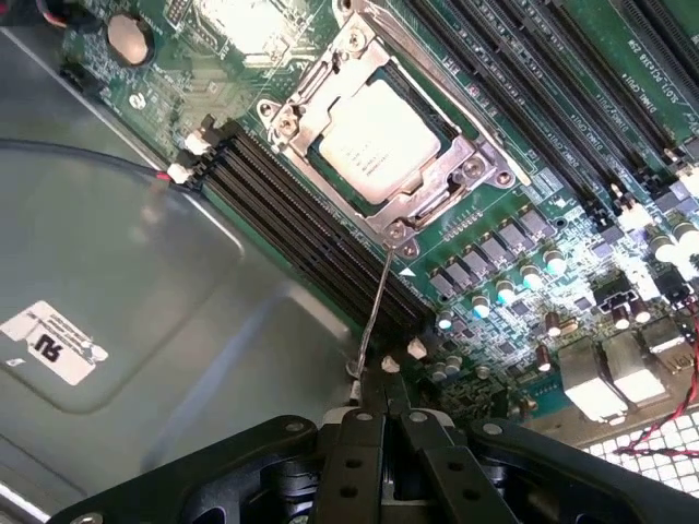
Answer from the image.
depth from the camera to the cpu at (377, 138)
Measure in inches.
Approximately 7.2 in.
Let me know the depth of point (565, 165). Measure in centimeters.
Around 17.2 cm.
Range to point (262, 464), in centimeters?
9.3 cm or so.
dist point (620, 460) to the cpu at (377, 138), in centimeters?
roughly 17.5 cm
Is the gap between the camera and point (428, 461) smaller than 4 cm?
no
